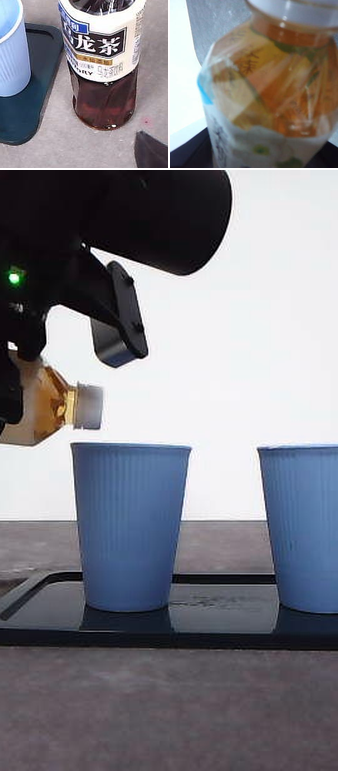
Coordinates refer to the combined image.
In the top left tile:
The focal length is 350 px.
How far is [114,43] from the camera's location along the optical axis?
246 mm

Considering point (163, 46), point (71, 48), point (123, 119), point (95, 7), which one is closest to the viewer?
point (95, 7)

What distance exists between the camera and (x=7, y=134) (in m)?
0.368

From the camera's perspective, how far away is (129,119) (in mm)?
378

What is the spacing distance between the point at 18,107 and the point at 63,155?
74mm

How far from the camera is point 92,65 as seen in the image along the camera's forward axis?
0.887ft

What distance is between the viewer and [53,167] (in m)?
0.354

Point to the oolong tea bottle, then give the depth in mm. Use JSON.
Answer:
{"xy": [104, 31], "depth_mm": 235}

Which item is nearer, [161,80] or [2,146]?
[2,146]

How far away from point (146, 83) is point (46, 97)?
0.364ft

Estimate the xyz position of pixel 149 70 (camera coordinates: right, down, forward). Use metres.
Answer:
(0.072, -0.016, 0.407)

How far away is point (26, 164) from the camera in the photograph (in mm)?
356

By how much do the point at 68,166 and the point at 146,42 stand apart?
6.86 inches

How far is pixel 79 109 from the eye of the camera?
355 millimetres

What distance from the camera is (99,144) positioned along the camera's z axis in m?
0.365

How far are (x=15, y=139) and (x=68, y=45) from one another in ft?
0.465

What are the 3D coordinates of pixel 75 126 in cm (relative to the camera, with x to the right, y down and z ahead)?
(-1.0, 4.5, 37.6)
